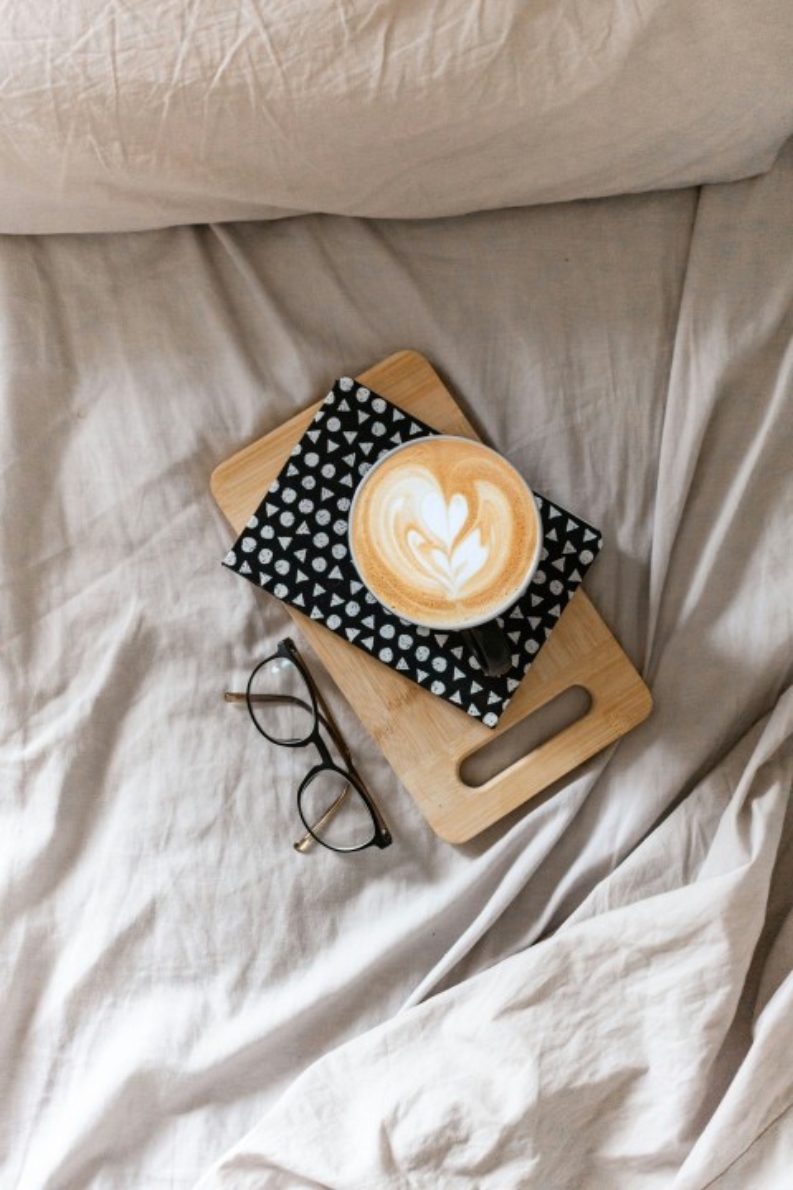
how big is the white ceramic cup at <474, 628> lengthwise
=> 14.5 centimetres.
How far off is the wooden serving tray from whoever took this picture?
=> 103.7 centimetres.
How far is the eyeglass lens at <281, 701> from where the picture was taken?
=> 104.2 centimetres.
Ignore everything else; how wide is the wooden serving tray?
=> 15.8 centimetres.
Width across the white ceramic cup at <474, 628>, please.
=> 10.0 centimetres.
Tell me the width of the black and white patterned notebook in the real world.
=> 14.0 centimetres.
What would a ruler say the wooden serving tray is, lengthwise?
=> 27.6 centimetres.
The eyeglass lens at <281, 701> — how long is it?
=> 5.3 centimetres.
